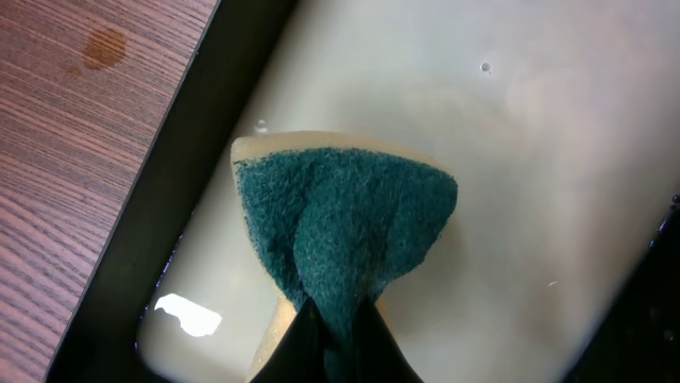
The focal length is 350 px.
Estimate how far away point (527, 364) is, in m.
0.145
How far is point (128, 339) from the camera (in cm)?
14.5
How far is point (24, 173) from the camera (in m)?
0.149
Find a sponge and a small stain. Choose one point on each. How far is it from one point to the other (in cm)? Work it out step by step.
Sponge: at (347, 200), depth ~ 9.1 cm
Small stain: at (104, 49), depth ~ 14.3 cm
Difference across the image ~ 11.8 cm
Depth difference = 14.3 - 9.1 = 5.2 cm
Straight-line distance = sqrt(difference across the image**2 + depth difference**2) = sqrt(11.8**2 + 5.2**2) = 12.9 cm
